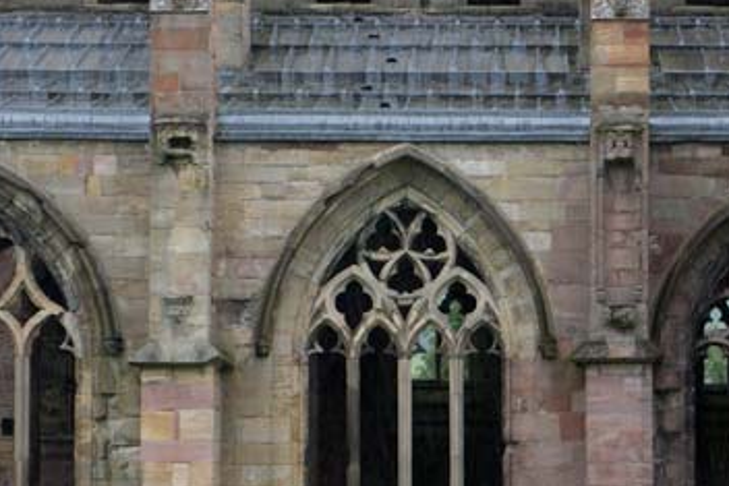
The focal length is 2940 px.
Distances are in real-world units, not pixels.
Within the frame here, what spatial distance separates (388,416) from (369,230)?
7.61 metres

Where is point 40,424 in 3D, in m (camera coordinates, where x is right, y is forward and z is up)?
(-4.44, 40.35, -2.50)

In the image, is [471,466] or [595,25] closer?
[595,25]

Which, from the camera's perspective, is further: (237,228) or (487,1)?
(487,1)

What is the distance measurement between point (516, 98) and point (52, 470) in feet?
32.3

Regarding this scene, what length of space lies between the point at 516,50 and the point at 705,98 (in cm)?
279

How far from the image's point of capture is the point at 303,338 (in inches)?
1280

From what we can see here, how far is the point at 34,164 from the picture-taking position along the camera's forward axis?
3269 cm

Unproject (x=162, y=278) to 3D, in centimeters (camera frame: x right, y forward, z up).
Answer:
(-217, 3172, -38)

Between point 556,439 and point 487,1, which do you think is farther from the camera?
point 487,1

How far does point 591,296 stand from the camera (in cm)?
3192

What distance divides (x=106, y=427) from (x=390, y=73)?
17.9ft

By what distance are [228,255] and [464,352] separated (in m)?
2.82

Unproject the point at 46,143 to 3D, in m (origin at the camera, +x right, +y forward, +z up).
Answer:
(-3.53, 32.75, 1.10)

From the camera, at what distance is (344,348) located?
32.5 m

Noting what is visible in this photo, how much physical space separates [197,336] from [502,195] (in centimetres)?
375

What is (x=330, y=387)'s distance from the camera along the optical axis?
38503 millimetres

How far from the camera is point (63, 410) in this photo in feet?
134

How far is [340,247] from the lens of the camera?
32.6 meters

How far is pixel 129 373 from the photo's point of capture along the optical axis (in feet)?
107

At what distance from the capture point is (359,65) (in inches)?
1374
